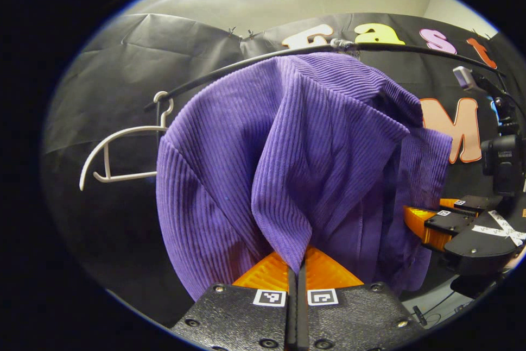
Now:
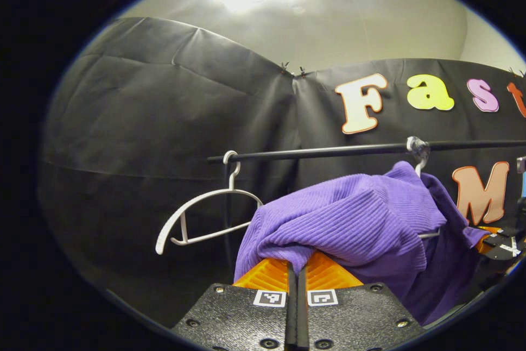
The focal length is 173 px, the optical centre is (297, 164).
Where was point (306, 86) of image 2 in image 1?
[254, 45]
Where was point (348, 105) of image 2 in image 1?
hidden
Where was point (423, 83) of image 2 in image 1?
[371, 30]
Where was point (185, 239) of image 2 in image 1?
[108, 175]
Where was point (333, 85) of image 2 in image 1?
[280, 39]
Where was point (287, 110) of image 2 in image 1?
hidden
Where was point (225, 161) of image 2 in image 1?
[156, 100]
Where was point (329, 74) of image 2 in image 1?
[276, 32]
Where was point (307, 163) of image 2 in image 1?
hidden
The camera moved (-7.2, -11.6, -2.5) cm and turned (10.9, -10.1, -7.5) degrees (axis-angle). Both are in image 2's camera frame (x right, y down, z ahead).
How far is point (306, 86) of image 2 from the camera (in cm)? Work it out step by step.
Same point in image 1: (254, 45)
Lens distortion: too large to triangulate
Depth ≈ 101.3 cm
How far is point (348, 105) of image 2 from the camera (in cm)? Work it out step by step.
Same point in image 1: hidden, so can't triangulate
Depth ≈ 78.0 cm
